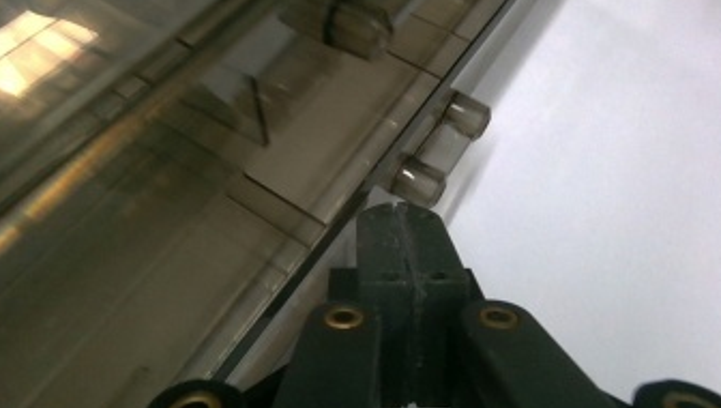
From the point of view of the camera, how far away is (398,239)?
0.087 metres

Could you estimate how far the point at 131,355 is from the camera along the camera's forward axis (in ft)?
0.345

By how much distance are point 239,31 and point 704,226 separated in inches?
5.48

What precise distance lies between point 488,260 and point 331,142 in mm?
55

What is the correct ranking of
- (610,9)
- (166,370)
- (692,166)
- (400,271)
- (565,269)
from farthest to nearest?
(610,9) > (692,166) > (565,269) > (166,370) > (400,271)

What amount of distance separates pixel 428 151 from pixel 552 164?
46 millimetres

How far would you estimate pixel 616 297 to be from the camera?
0.403 feet

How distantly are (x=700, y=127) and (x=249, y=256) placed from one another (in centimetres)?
14.9

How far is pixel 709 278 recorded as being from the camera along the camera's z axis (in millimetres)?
127

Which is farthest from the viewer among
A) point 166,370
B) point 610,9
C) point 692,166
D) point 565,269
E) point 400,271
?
point 610,9

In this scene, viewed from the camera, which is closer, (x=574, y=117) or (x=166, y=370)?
(x=166, y=370)

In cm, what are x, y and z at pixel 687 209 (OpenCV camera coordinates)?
(9.6, 0.2, 13.8)

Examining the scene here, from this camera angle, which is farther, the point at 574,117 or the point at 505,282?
the point at 574,117

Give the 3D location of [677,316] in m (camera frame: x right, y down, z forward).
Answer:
(0.082, 0.029, 0.121)

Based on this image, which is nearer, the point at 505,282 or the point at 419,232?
the point at 419,232

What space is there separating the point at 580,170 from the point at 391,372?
9.9 cm

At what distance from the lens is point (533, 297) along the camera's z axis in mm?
121

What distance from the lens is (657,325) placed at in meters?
0.120

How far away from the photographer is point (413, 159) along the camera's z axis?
4.60 inches

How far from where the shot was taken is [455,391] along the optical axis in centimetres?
7.0

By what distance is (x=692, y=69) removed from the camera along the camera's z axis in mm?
167

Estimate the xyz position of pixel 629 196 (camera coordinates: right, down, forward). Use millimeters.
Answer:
(79, -2, 138)

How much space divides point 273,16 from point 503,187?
8.8 centimetres
